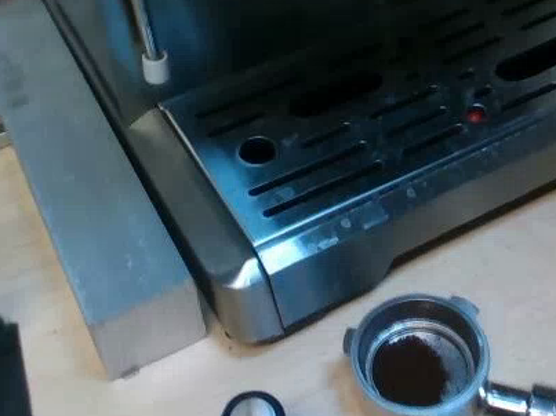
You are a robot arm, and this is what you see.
The long grey metal block seen at (65, 186) — depth?
(A) 13 cm
(B) 23 cm
(C) 42 cm
(D) 7 cm
=> (C)
What is the direct line distance between the coffee machine seen at (422, 104) and the metal holder seen at (417, 364)?
(A) 28 cm
(B) 14 cm
(C) 7 cm
(D) 3 cm
=> (B)
Compute the norm of the vector from pixel (0, 189) to the long grey metal block seen at (65, 186).
(A) 5 cm
(B) 9 cm
=> (B)
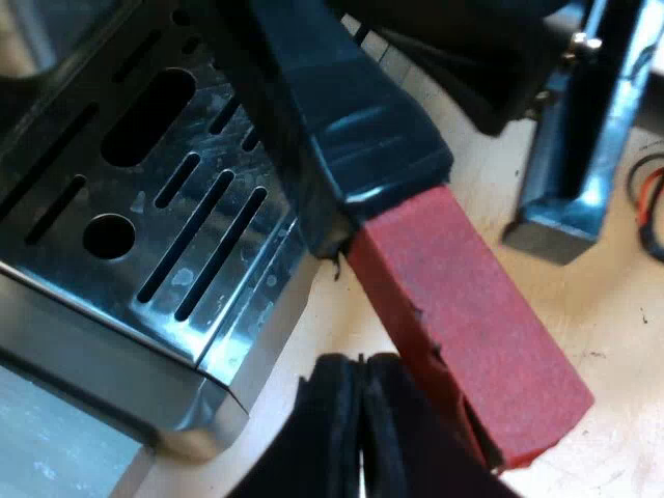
The handle seen at (415, 233) — depth?
(A) 11 cm
(B) 22 cm
(C) 46 cm
(D) 5 cm
=> (A)
What is the direct line distance between the handle seen at (415, 233) and pixel (476, 340)? A rough figure will do.
=> 2 cm
Compute the norm of the vector from pixel (6, 113) to pixel (470, 408).
(A) 12 cm
(B) 43 cm
(C) 83 cm
(D) 23 cm
=> (D)
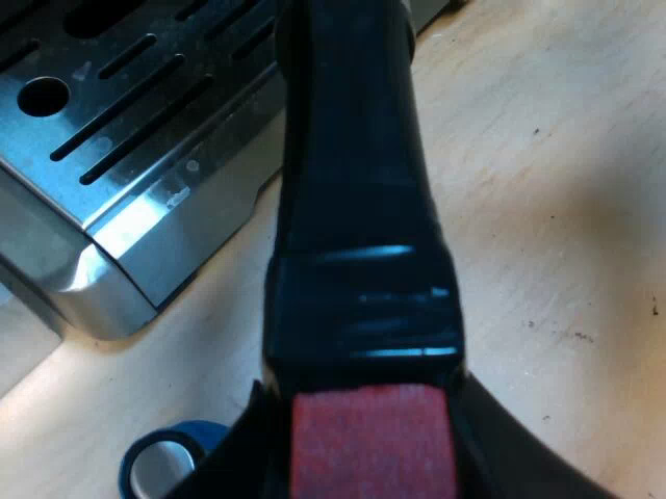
The tamper seen at (168, 468) — depth?
(A) 18 cm
(B) 11 cm
=> (A)
What is the direct line distance between the tamper seen at (168, 468) and the handle seen at (353, 208)?
(A) 4 cm
(B) 2 cm
(C) 12 cm
(D) 7 cm
=> (C)
Compute the norm of the vector from pixel (447, 101) to pixel (587, 195).
(A) 8 cm
(B) 18 cm
(C) 4 cm
=> (A)
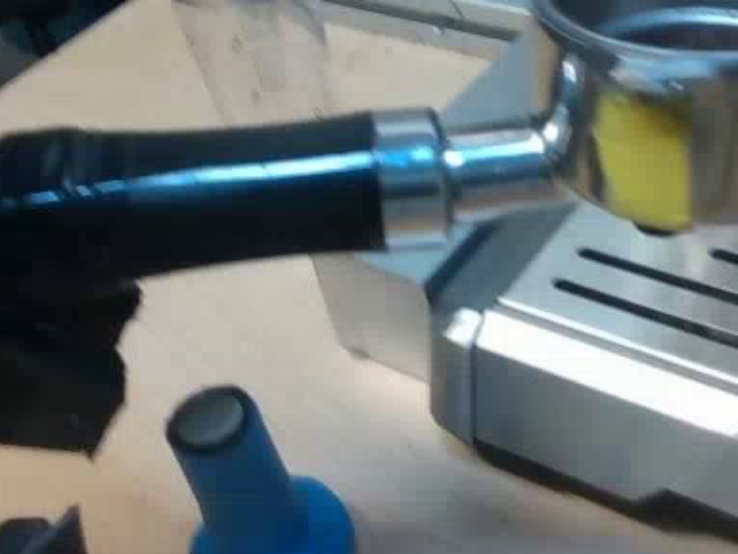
The blue tamper seen at (265, 522) — depth?
(A) 96 cm
(B) 33 cm
(C) 57 cm
(D) 162 cm
=> (B)
What is the direct line distance between pixel (253, 96) and the blue tamper seen at (265, 522)?
(A) 8 cm
(B) 4 cm
(C) 16 cm
=> (C)
Compute the norm of the vector from pixel (96, 418) to pixel (20, 332). A rough figure will do.
=> 2 cm
